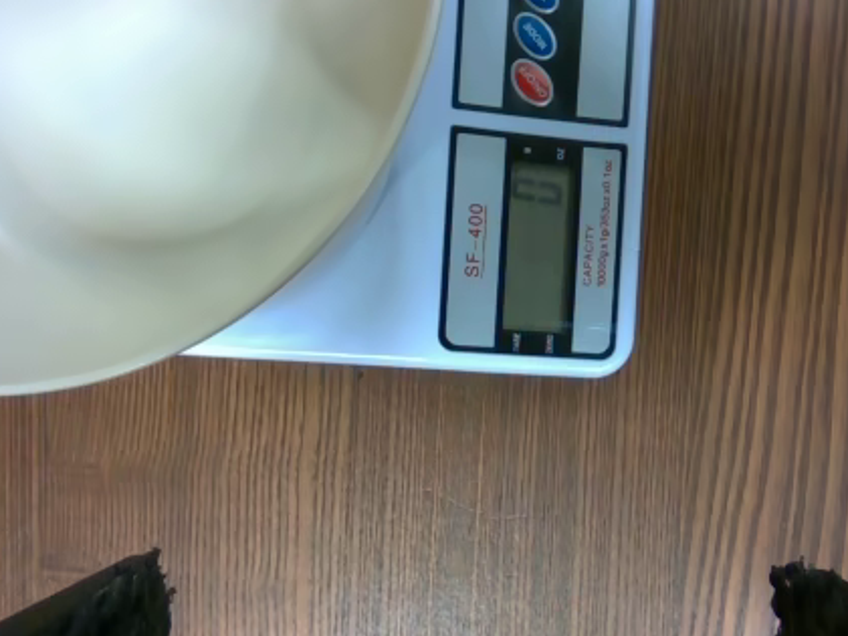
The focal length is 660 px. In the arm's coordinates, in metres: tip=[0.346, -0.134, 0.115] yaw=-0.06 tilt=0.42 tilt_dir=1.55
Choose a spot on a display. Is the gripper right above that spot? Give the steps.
Display: pixel (538, 233)
Spot straight below the gripper: (491, 451)
Offset right in the image: about 0.014 m
Offset up in the image: about 0.070 m
Image right, in the arm's axes = (cos(yaw), sin(yaw)) = (cos(-0.06), sin(-0.06)) = (0.998, -0.060)
Image up, in the arm's axes = (-sin(yaw), cos(yaw)) = (0.060, 0.998)
Move = offset right * image right + offset up * image up = 0.014 * (0.998, -0.060) + 0.070 * (0.060, 0.998) = (0.018, 0.069) m
Goal = tip + move = (0.346, -0.134) + (0.018, 0.069) = (0.364, -0.065) m
Length of the move = sqrt(0.018^2 + 0.069^2) = 0.071 m
Lined up (within 0.02 m)? 0.071 >= 0.02, so no
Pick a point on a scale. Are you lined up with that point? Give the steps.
Scale: pixel (471, 277)
Spot straight below the gripper: (491, 451)
Offset right in the image: about -0.006 m
Offset up in the image: about 0.056 m
Image right, in the arm's axes = (cos(yaw), sin(yaw)) = (cos(-0.06), sin(-0.06)) = (0.998, -0.060)
Image up, in the arm's axes = (-sin(yaw), cos(yaw)) = (0.060, 0.998)
Move = offset right * image right + offset up * image up = -0.006 * (0.998, -0.060) + 0.056 * (0.060, 0.998) = (-0.003, 0.056) m
Goal = tip + move = (0.346, -0.134) + (-0.003, 0.056) = (0.343, -0.078) m
Length of the move = sqrt((-0.003)^2 + 0.056^2) = 0.056 m
Lined up (within 0.02 m)? 0.056 >= 0.02, so no
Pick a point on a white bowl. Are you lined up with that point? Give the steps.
White bowl: pixel (116, 152)
Spot straight below the gripper: (491, 451)
Offset right in the image: about -0.103 m
Offset up in the image: about 0.087 m
Image right, in the arm's axes = (cos(yaw), sin(yaw)) = (cos(-0.06), sin(-0.06)) = (0.998, -0.060)
Image up, in the arm's axes = (-sin(yaw), cos(yaw)) = (0.060, 0.998)
Move = offset right * image right + offset up * image up = -0.103 * (0.998, -0.060) + 0.087 * (0.060, 0.998) = (-0.098, 0.093) m
Goal = tip + move = (0.346, -0.134) + (-0.098, 0.093) = (0.248, -0.041) m
Length of the move = sqrt((-0.098)^2 + 0.093^2) = 0.135 m
Lined up (within 0.02 m)? 0.135 >= 0.02, so no
